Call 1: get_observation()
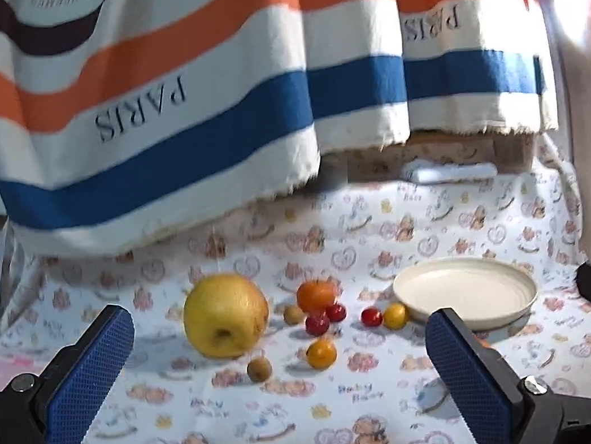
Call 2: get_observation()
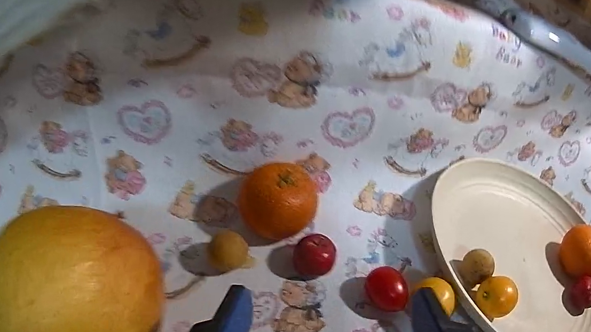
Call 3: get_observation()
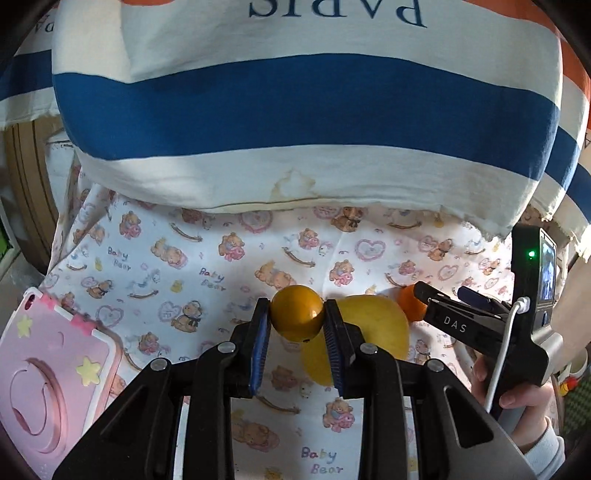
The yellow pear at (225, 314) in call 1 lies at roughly 319 millimetres from the camera.
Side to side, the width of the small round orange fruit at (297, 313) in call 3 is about 26 millimetres.
